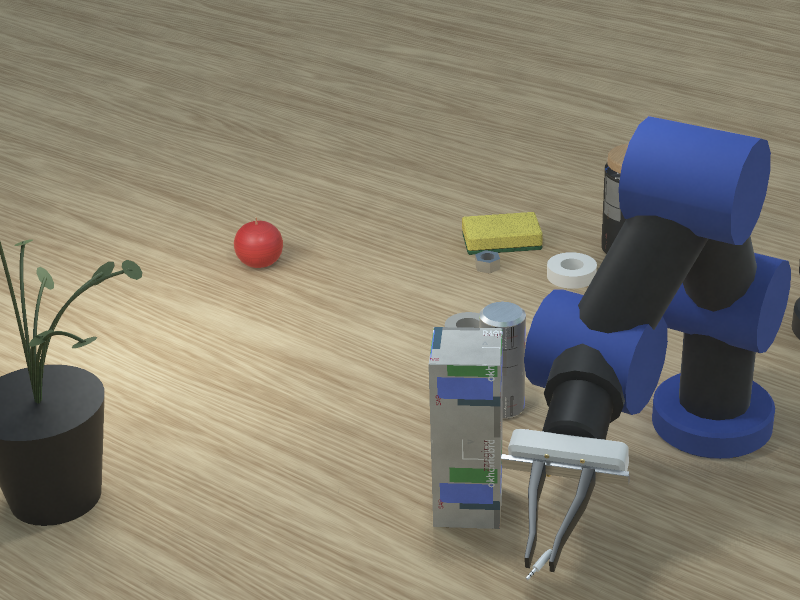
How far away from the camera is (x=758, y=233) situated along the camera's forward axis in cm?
202.5

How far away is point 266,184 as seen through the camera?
2.221m

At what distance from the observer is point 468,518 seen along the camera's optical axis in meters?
1.477

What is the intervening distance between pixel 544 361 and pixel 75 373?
20.15 inches

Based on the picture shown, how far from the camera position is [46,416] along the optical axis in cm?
146.5

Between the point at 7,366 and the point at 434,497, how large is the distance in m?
0.635

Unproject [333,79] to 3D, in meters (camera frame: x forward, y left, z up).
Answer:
(2.596, 0.123, 0.407)

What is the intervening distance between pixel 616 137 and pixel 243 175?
0.617 metres

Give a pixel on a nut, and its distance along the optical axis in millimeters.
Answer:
(487,261), 1946 millimeters

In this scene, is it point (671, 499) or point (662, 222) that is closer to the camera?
point (662, 222)

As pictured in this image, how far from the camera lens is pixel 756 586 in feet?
4.570

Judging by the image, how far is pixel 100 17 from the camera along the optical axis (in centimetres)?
294.1

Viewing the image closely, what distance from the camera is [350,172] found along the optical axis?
2.248 m

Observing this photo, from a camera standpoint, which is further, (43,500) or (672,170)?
(43,500)

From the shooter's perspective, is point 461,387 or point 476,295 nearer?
point 461,387

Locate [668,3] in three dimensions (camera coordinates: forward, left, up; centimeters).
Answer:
(289.5, -55.2, 61.0)

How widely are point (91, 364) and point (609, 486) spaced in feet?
2.227

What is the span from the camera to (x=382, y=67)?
2.639 metres
